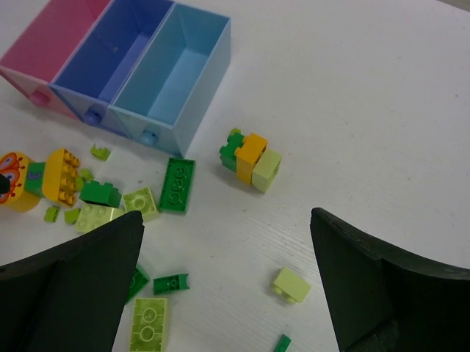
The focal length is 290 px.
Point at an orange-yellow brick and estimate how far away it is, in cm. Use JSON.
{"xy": [248, 154], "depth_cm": 29.2}
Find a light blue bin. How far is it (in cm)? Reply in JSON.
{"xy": [160, 105], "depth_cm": 38.1}
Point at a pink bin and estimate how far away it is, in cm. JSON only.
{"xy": [30, 65], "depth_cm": 35.7}
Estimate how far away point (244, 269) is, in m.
0.313
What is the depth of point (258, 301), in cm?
30.2
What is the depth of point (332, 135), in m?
0.371
